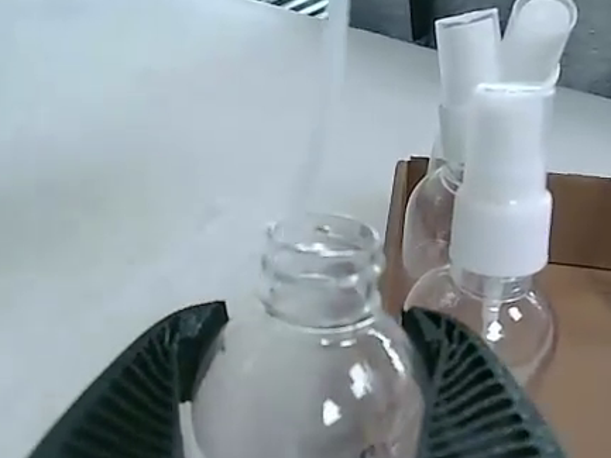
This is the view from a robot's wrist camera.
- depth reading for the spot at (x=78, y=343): 294 mm.
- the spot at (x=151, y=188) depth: 406 mm.
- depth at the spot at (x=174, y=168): 426 mm.
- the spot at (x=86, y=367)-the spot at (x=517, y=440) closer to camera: The spot at (x=517, y=440).
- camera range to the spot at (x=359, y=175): 423 mm.
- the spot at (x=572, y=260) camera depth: 340 mm.
